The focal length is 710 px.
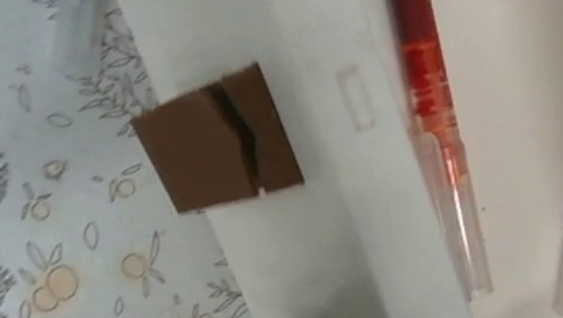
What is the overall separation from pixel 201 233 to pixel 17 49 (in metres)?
0.084

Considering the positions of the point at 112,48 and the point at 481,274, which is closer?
the point at 481,274

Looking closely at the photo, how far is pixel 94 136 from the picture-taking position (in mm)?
237

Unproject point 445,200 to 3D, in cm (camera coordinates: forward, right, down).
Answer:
(20.6, 4.8, 1.3)

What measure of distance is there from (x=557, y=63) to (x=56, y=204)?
0.166 m

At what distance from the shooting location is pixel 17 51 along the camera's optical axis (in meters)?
0.228

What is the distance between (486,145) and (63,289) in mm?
143

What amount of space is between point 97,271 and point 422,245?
14.7 cm

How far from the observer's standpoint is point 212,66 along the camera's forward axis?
0.128 meters

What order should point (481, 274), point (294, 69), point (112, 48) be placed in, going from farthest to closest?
point (112, 48) > point (481, 274) > point (294, 69)

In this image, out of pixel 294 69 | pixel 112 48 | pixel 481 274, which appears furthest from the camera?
pixel 112 48

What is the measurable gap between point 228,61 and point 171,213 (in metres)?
0.132

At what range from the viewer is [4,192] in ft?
0.738

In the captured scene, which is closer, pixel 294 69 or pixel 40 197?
pixel 294 69

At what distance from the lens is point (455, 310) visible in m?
0.121

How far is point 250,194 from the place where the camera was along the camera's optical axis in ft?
0.403

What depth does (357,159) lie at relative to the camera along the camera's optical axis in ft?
0.370

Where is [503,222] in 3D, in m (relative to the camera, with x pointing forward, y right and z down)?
(0.220, 0.069, 0.020)

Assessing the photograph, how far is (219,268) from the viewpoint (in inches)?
9.96

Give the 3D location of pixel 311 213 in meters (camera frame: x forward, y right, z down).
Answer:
(0.121, 0.005, 0.010)

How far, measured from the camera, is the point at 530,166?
22.4 centimetres

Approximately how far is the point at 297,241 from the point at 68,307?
0.132 m
